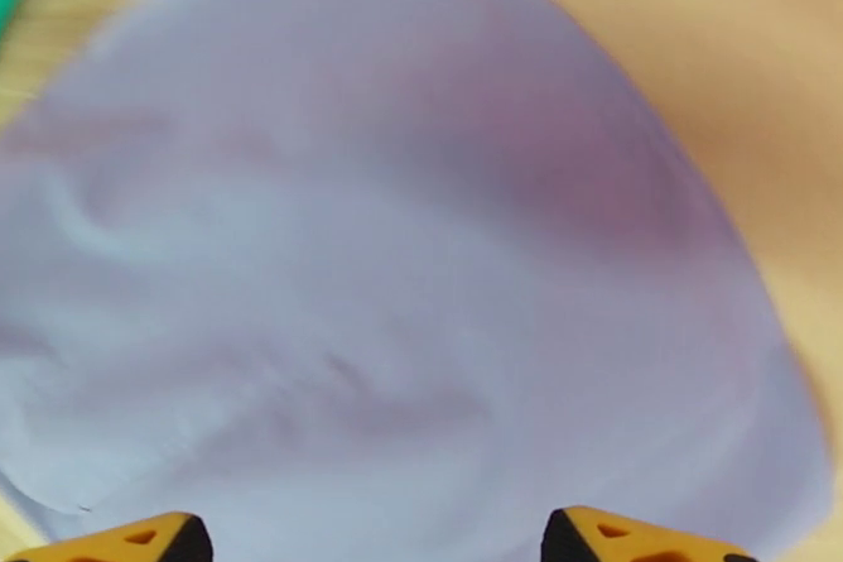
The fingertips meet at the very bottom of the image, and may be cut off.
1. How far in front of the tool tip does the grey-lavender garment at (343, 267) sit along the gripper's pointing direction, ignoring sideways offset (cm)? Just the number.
14.6
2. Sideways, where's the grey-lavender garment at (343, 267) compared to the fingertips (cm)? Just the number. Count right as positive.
-1.3
